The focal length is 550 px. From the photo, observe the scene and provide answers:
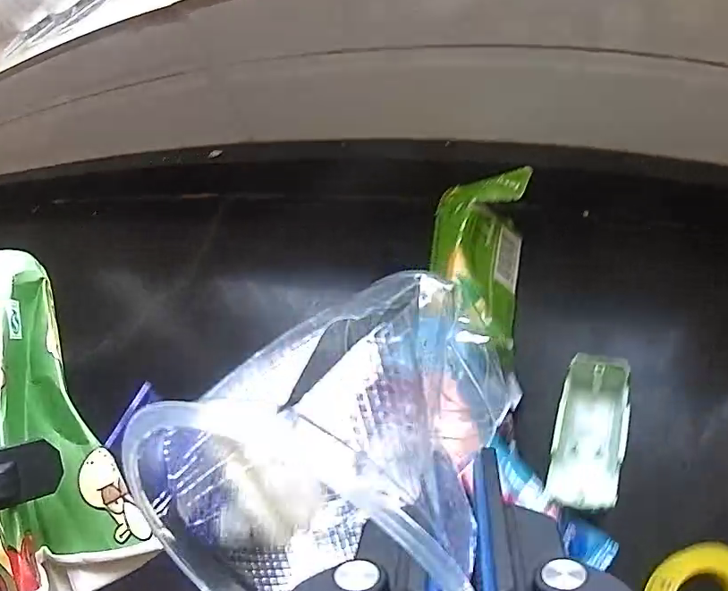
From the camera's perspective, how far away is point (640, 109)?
0.938ft

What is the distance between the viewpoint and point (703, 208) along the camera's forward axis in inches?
11.98

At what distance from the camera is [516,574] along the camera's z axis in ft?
0.26

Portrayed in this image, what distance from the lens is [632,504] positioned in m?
0.24

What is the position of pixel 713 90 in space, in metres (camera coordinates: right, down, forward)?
(0.195, -0.125, 0.256)

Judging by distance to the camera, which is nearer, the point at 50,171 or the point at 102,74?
the point at 102,74

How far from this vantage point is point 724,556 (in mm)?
201

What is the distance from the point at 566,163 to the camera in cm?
34.1

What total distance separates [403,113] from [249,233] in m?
0.15

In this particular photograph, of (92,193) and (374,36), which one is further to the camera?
(92,193)

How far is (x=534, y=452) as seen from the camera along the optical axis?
273 mm

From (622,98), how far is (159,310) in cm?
36.4

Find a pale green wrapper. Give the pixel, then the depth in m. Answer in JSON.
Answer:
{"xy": [589, 438], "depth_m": 0.253}

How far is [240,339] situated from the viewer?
378 millimetres

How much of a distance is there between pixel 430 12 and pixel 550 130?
10.8cm

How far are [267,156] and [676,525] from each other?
377 millimetres

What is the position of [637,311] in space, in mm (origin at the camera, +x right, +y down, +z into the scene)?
(157, 8, 291)

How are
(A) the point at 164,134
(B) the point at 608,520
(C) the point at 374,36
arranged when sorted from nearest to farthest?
(B) the point at 608,520, (C) the point at 374,36, (A) the point at 164,134

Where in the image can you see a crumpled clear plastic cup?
(312, 447)
